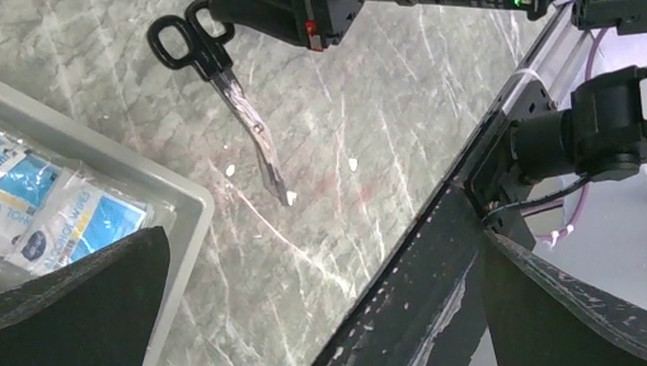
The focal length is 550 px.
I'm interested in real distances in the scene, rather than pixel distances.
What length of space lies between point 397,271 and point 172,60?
0.229 m

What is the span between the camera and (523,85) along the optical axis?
59.3 cm

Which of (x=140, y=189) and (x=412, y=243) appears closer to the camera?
(x=140, y=189)

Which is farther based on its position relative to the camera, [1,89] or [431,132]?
[431,132]

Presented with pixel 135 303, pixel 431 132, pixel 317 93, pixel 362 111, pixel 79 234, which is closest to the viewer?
pixel 135 303

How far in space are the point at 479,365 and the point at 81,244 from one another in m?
0.345

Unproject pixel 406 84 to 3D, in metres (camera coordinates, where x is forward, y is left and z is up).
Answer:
(0.480, -0.073, 0.087)

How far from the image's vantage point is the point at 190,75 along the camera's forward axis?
0.351 m

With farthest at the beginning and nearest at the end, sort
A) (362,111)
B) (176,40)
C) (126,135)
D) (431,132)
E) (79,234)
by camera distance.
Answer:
1. (431,132)
2. (362,111)
3. (176,40)
4. (126,135)
5. (79,234)

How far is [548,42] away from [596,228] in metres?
0.234

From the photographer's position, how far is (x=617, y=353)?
0.074m

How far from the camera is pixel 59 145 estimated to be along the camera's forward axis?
274mm

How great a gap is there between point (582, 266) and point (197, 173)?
1.560 ft

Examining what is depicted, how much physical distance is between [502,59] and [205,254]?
40.5 centimetres

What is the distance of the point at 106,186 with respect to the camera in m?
0.292

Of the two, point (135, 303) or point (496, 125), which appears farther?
point (496, 125)

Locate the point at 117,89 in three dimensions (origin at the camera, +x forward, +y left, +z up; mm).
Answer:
(321, 119, 54)

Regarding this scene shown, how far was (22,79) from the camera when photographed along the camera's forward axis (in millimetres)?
291

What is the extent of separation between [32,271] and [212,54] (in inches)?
6.80

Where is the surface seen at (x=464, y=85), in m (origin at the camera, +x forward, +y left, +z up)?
(0.535, -0.139, 0.096)

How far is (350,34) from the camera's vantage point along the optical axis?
447mm

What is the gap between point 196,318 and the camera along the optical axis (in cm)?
32.7

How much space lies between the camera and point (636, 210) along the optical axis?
73.6 centimetres
